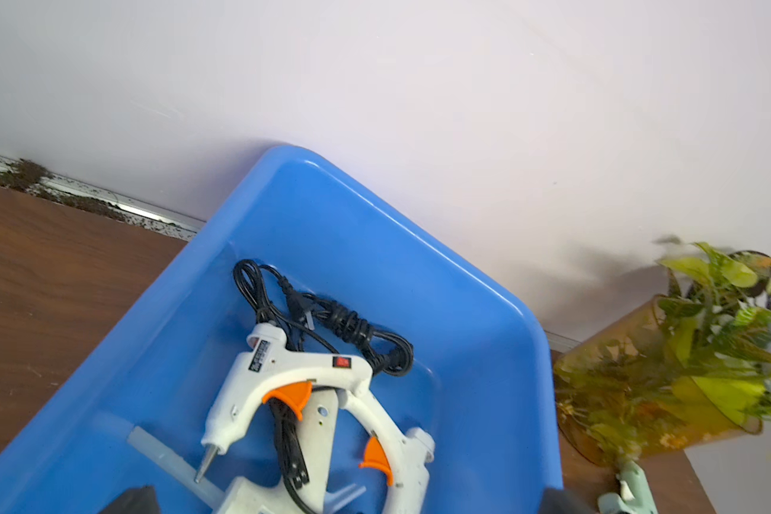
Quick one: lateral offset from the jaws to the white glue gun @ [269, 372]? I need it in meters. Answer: 0.053 meters left.
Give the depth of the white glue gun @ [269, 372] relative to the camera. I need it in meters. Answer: 0.307 meters.
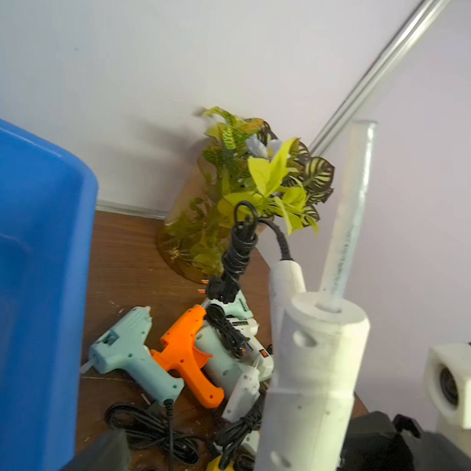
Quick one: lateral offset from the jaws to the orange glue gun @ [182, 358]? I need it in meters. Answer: 0.108 meters left.
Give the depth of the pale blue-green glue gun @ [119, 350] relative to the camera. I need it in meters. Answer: 0.344 meters.
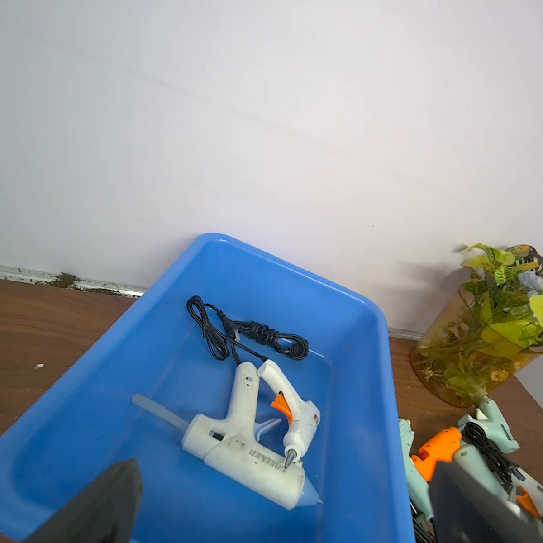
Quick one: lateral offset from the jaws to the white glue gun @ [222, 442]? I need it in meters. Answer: 0.061 meters left.
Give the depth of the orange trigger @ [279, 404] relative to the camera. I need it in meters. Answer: 0.386 meters.
